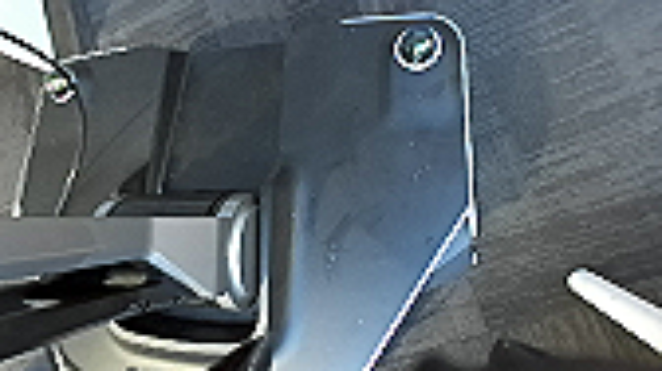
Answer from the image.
### Is the spot at pixel (x=206, y=41) nearer than 100 centimetres to the camera or not?
Yes

### If you measured straight from the spot at pixel (x=648, y=41) to the spot at pixel (x=604, y=148) with a ruler, what would you get? Give it in cm.
My estimate is 20.3 centimetres.

### Along the viewing direction, how far away is the spot at pixel (x=529, y=104)? Give it in cm.
Depth: 63.7 centimetres.

### For this image, determine the depth of the spot at pixel (x=660, y=100). Give it in cm.
I'd estimate 59.3 centimetres.

### What's the camera depth reading for the spot at pixel (x=648, y=41)? Give it in cm.
60.3 centimetres from the camera.

### Please tell me the depth of the spot at pixel (x=604, y=148) as seen from the camera. Give it in cm.
The camera is 60.6 centimetres from the spot at pixel (x=604, y=148).

### Looking at this photo, what's the depth of the spot at pixel (x=577, y=171)? Give it in cm.
Depth: 61.2 centimetres.

